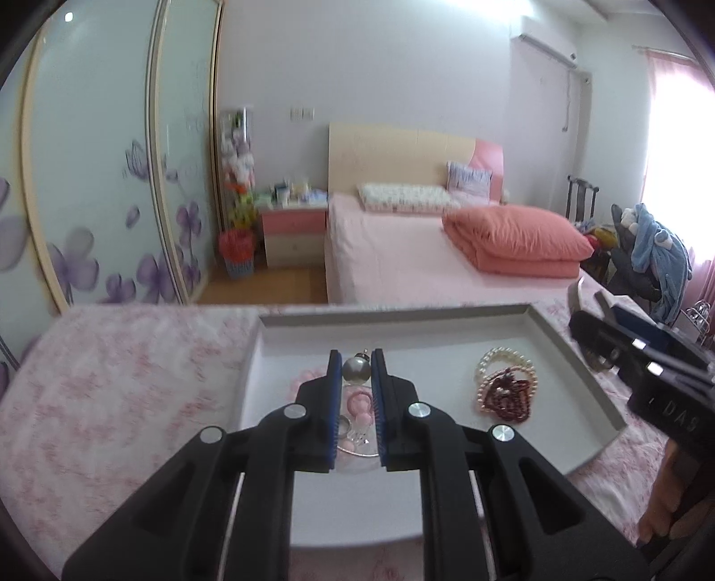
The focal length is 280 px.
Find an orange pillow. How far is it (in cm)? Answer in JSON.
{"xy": [515, 233], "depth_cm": 101.6}
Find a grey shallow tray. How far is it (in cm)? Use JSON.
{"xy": [433, 347], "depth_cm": 27.9}
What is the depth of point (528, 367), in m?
0.24
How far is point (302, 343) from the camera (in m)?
0.27
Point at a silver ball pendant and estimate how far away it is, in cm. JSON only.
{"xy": [356, 368], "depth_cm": 12.1}
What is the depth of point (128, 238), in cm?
87.2
